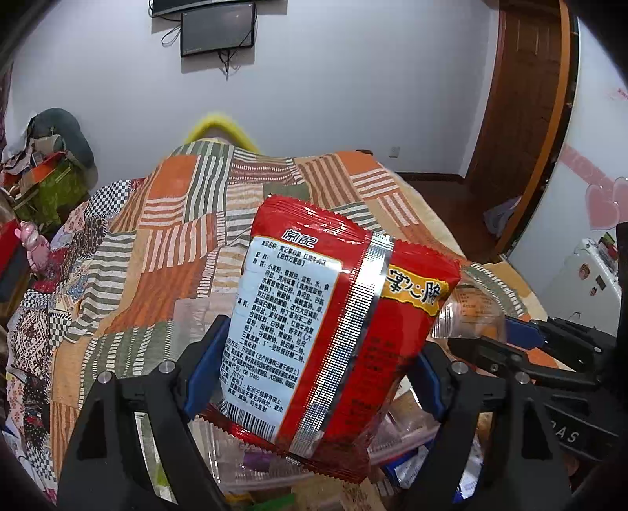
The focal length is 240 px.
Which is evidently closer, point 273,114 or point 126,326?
point 126,326

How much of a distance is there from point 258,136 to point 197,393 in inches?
58.83

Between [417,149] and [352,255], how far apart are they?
1969 mm

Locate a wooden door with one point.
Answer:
(522, 98)

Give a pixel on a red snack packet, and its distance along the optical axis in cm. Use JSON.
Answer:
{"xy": [334, 334], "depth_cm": 8.1}

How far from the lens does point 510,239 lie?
39.91 inches

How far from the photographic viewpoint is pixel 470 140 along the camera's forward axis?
1.69 metres

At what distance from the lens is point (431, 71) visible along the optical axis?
120.9 centimetres

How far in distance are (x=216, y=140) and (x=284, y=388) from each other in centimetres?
79.0

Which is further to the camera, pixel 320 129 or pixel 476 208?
pixel 476 208

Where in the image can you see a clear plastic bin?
[251,468]

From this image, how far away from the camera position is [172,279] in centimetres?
35.6

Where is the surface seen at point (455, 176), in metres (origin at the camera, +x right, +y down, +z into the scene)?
(1.348, -0.743, 1.950)

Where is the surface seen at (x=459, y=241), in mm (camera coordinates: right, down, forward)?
(913, -80, 1340)

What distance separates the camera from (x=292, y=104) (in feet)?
4.04

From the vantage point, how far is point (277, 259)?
0.296 ft

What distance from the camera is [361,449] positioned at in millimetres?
77

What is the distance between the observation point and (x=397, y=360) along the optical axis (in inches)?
3.09

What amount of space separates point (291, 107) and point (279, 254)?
1.45m
